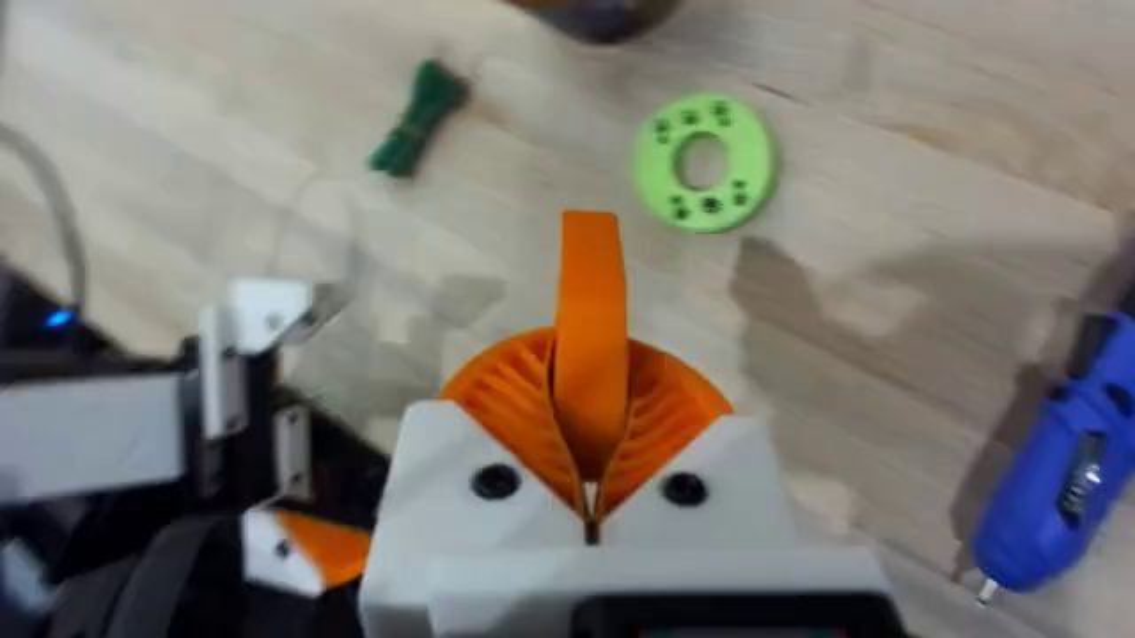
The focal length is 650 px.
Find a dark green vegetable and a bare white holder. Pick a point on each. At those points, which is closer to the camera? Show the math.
Dark green vegetable: pixel (412, 121), depth ≈ 48.7 cm
Bare white holder: pixel (266, 319), depth ≈ 34.0 cm
Compare the depths: 34.0 < 48.7
Closer to the camera: bare white holder
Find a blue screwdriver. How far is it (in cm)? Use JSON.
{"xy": [1064, 463], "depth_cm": 32.8}
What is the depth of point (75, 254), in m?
0.660
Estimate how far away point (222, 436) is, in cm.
34.5
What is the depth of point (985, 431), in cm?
37.7
